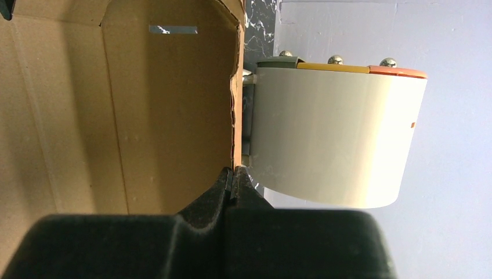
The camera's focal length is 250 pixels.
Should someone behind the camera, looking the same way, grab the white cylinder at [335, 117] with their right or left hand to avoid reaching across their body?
right
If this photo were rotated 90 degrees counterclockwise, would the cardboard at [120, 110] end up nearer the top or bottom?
bottom
